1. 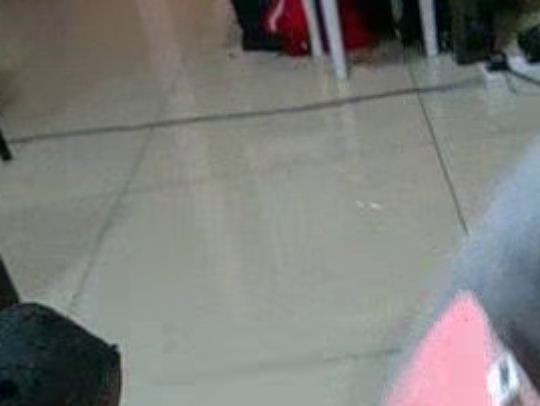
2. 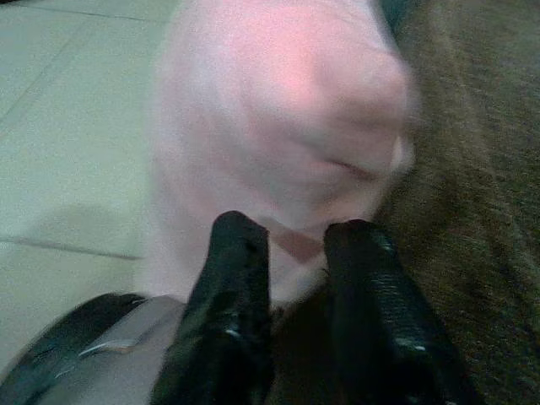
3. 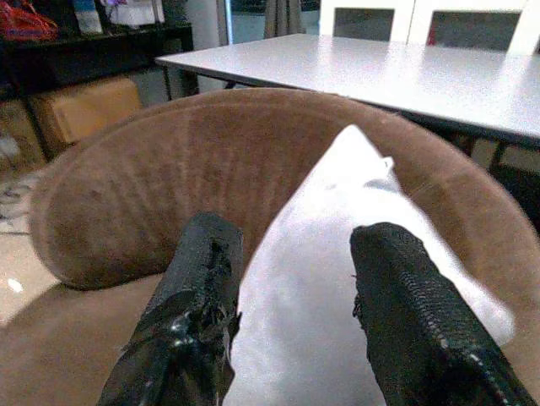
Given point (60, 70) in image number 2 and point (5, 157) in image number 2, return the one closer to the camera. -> point (5, 157) in image number 2
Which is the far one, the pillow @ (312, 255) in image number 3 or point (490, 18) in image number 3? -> point (490, 18) in image number 3
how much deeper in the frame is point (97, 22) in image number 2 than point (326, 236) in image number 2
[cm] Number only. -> 69.4
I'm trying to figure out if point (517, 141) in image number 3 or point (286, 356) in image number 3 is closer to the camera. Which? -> point (286, 356) in image number 3
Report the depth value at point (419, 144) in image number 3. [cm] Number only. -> 50.3
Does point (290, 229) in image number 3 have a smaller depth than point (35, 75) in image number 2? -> yes
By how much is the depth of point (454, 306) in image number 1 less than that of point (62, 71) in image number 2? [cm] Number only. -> 28.6
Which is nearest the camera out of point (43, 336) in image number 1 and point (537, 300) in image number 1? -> point (43, 336) in image number 1
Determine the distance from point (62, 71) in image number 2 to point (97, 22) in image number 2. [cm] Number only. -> 17.7
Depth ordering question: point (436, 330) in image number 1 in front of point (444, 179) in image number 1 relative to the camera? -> yes
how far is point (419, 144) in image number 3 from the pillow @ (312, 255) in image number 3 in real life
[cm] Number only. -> 30.0
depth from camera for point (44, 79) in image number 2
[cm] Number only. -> 68.3
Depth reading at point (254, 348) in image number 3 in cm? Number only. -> 34.6
